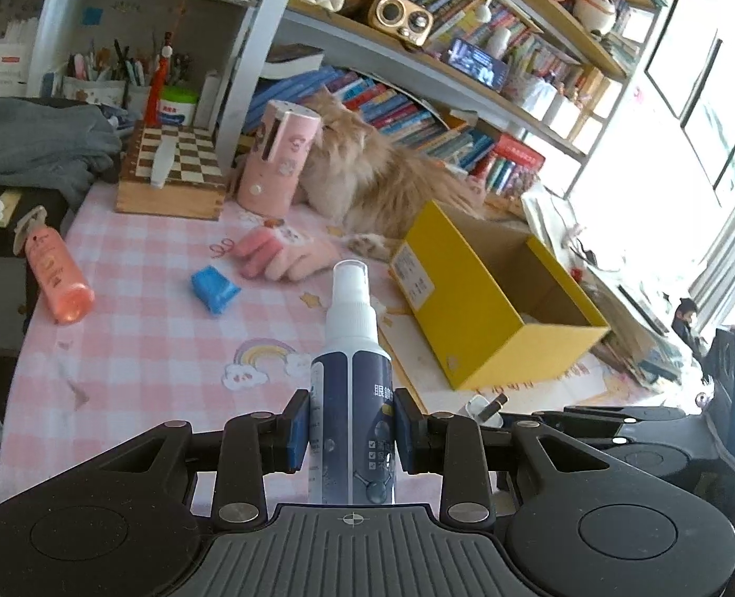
Check whether the pink bottle at pixel [59, 277] lies at a greater depth than the pink checked tablecloth at pixel [143, 323].
1. Yes 2. No
Answer:
2.
Pick the nearer of the spray bottle at pixel [352, 387] and the point at [104, 328].
1. the spray bottle at pixel [352, 387] 2. the point at [104, 328]
Answer:
1.
how far away is the point at [83, 189] from the camera in this shot
1. 79.3 centimeters 2. 40.6 centimeters
Answer:
2.
Is it the case that the point at [658, 255] lies farther from the camera than the point at [374, 515]?
1. No 2. Yes
Answer:
2.
How far off is the point at [486, 89] from whoever took this picture?
1. 158.1 centimeters 2. 16.3 centimeters 3. 74.0 centimeters 4. 34.7 centimeters
Answer:
3.
Please report the distance between the lens and the point at [53, 266].
1. 25.6 centimeters 2. 15.1 centimeters
Answer:
1.
Give an estimate of the distance between the pink bottle at pixel [59, 277] and the spray bottle at pixel [352, 387].
1. 28.3 centimeters 2. 61.3 centimeters
Answer:
1.
Tell me the distance from the camera to the point at [553, 539].
1. 9.2 centimeters 2. 5.0 centimeters 3. 2.7 centimeters 4. 17.0 centimeters
Answer:
2.
